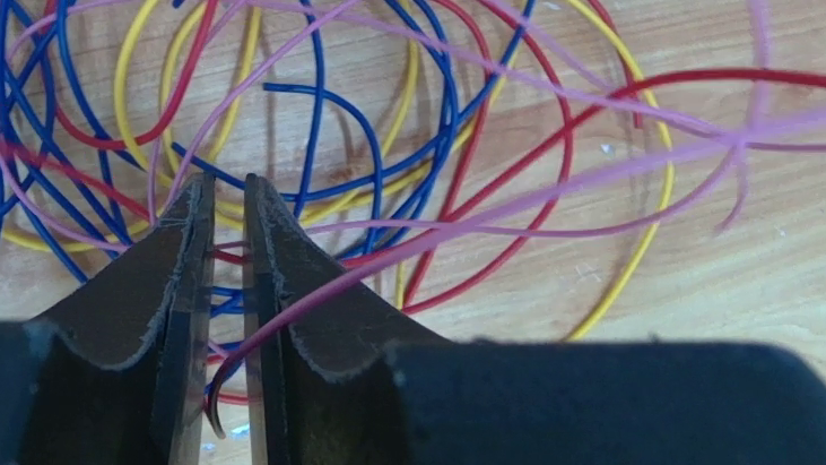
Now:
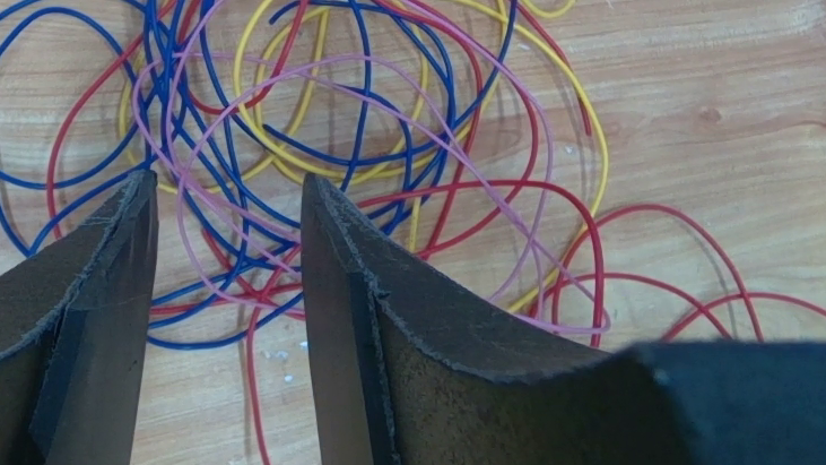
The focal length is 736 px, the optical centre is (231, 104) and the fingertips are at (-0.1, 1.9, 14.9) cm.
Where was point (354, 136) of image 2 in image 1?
[303, 153]
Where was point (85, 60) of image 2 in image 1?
out of view
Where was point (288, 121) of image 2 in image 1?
[211, 135]
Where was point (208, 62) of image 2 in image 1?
[91, 56]
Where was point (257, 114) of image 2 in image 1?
[163, 130]
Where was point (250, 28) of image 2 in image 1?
[151, 4]
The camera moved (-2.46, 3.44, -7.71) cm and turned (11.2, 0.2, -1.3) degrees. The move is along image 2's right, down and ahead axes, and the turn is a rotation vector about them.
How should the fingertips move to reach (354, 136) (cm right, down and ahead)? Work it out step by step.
Same point in image 1: (303, 153)
Lens distortion: small
Without the rotation = (303, 153) rotated by (-11.2, -0.2, 1.3) degrees = (300, 303)
Parallax in y = 303 - 136 = 167 px
Pixels from centre = 303 - 104 = 199 px
Depth = (focal length · move down - pixels from centre · move ahead) / parallax = (736 · 3.44 - 199 · (-7.71)) / 167 = (2531.84 - (-1534.29)) / 167 = 4066.13 / 167 = 24.3 cm
Right of the camera = (x - centre x) · depth / focal length = (354 - 231) · 24.3 / 736 = 4.1 cm
Down from the camera = (y - centre y) · depth / focal length = (136 - 104) · 24.3 / 736 = 1.1 cm
From the fingertips = (right, down, depth) - fingertips = (4.1, 1.1, 24.3) - (-0.1, 1.9, 14.9) = (4.2, -0.8, 9.4) cm
Between the fingers? no
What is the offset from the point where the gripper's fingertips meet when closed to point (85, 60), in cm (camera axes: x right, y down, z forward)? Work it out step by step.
Same point in image 1: out of view, so can't triangulate
Depth by eye ≈ 23.2 cm
Right of the camera = (x - centre x) · depth / focal length = (85 - 231) · 23.2 / 736 = -4.6 cm
Down from the camera = (y - centre y) · depth / focal length = (60 - 104) · 23.2 / 736 = -1.4 cm
From the fingertips = (right, down, depth) - fingertips = (-4.6, -1.4, 23.2) - (-0.1, 1.9, 14.9) = (-4.5, -3.3, 8.3) cm
Between the fingers? no
